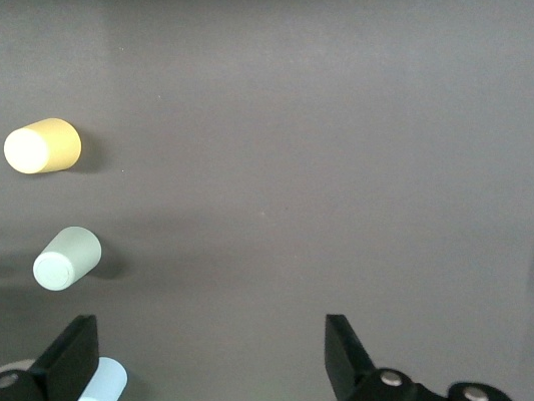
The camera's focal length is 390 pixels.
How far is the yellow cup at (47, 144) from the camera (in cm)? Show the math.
Real span ≈ 10.3 cm
Edges: (4, 151), (80, 140)
Span in pixels = √((80 - 4)² + (151 - 140)²) = 77 px
Depth = focal length × real span / span in pixels = 390 × 10.3 / 77 = 52.2 cm
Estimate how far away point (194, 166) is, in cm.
57.1
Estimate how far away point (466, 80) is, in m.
0.544
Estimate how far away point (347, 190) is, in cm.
58.0
